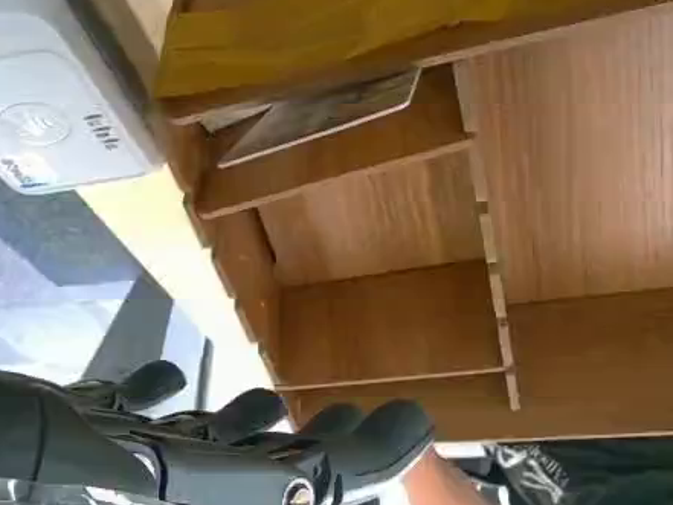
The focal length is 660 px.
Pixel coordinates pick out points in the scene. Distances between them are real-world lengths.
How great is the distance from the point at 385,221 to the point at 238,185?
7.6 cm

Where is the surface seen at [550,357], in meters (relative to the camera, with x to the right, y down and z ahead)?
(0.089, 0.045, 0.294)

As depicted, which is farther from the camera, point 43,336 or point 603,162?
point 43,336

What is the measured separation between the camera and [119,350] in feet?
4.784

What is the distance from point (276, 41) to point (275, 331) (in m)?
0.133

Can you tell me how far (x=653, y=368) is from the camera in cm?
28.0

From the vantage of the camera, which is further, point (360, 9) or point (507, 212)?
point (507, 212)

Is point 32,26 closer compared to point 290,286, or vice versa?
point 32,26

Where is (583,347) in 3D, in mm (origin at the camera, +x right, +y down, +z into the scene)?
(103, 40, 293)

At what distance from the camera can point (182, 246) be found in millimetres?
425

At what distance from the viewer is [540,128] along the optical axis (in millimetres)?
258

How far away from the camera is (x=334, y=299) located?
30.7 cm

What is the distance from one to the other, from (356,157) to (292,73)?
35 millimetres

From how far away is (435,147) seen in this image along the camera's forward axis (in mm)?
215

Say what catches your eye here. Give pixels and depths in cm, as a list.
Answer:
- flat card (324, 112): 19.8 cm

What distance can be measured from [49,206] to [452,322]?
1684 mm

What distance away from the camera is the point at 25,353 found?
105.81 inches

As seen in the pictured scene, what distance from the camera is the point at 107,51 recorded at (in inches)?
10.19
